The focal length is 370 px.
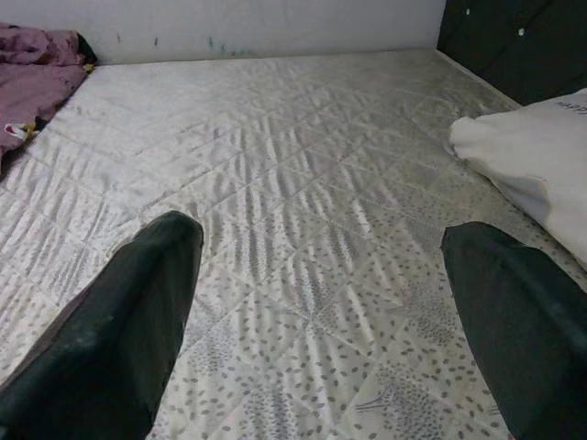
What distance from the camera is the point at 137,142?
871 mm

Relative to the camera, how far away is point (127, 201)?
0.705m

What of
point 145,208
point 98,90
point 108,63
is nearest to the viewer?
point 145,208

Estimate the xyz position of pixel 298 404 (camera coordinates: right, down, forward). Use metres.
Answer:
(0.004, 0.213, 0.422)

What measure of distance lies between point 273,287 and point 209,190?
275mm

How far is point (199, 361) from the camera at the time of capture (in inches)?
18.19

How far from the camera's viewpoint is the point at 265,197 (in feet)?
2.336

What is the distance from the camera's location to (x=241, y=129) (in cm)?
91.6

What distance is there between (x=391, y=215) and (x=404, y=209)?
0.035 metres

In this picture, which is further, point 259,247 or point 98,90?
point 98,90

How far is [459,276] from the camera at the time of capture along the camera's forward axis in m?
0.099

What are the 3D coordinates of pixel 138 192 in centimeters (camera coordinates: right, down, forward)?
(-30.3, -4.6, 72.5)

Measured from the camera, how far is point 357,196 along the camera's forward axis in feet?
2.353

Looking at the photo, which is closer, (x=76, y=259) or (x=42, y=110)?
(x=76, y=259)

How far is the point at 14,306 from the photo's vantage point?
52.8cm

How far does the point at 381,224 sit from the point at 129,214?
1.485 feet

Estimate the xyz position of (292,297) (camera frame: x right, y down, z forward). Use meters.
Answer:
(-0.004, 0.115, 0.535)

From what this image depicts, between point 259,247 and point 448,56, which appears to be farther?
point 448,56

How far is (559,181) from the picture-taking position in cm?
60.0

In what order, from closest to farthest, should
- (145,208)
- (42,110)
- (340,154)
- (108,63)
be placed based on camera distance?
(145,208) < (340,154) < (42,110) < (108,63)

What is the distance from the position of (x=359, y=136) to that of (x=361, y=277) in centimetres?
44.3

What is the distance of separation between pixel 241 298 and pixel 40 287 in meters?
0.303

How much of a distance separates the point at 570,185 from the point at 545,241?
102 millimetres
